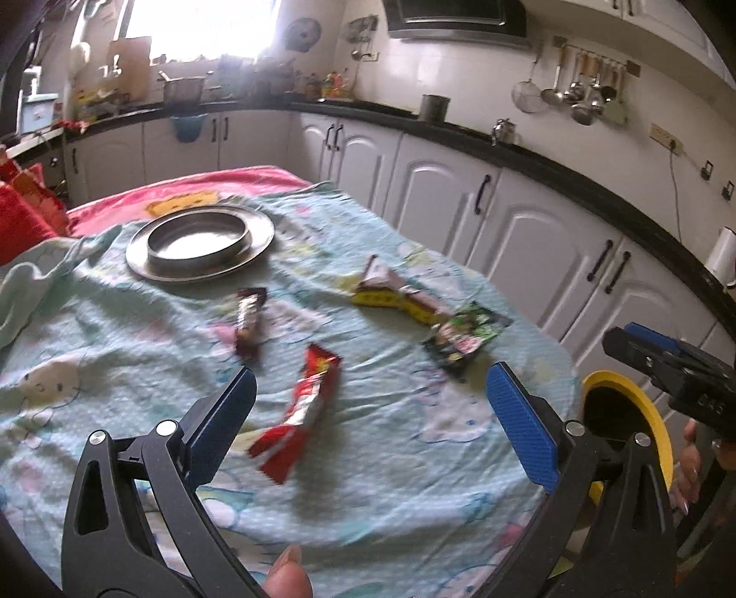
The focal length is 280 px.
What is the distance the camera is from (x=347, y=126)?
3.530ft

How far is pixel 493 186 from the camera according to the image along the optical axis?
0.72 meters

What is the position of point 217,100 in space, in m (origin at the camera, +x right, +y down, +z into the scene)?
(-0.917, -1.179, 1.250)

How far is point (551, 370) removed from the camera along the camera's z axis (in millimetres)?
261

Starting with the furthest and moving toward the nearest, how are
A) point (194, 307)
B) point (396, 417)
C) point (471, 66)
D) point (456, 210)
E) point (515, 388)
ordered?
point (471, 66) → point (456, 210) → point (194, 307) → point (396, 417) → point (515, 388)

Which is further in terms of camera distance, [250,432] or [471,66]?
[471,66]

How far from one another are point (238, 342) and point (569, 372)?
348mm

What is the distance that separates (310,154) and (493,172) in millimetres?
973

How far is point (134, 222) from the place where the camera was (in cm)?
30.2

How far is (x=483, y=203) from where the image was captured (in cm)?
76.5

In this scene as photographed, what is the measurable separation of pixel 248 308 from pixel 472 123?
143.8 centimetres

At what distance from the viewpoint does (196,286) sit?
248 millimetres

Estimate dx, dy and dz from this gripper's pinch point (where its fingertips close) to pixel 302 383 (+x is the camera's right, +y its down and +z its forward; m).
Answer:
(-0.046, 0.030, 0.062)

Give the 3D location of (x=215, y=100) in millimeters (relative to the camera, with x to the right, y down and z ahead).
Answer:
(-917, -1161, 1231)

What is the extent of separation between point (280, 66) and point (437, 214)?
165.2 cm

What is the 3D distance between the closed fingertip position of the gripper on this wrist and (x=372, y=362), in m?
0.10

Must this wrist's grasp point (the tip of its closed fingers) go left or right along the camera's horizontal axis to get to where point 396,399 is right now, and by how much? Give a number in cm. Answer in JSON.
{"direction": "right", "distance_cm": 2.2}

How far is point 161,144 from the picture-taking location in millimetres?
938

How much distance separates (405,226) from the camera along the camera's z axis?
1026 millimetres

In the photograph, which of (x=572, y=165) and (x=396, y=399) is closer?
(x=396, y=399)

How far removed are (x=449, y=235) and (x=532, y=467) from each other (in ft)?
2.94

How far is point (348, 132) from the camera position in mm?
1084

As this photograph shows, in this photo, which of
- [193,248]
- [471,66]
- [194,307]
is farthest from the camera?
[471,66]

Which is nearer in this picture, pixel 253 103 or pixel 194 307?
pixel 194 307

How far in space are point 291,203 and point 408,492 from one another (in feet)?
1.42

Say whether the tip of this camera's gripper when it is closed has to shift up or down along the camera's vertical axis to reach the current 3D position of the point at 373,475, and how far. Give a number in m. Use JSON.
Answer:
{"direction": "down", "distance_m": 0.081}

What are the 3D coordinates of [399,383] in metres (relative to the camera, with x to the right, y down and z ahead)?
(0.026, 0.073, 0.219)
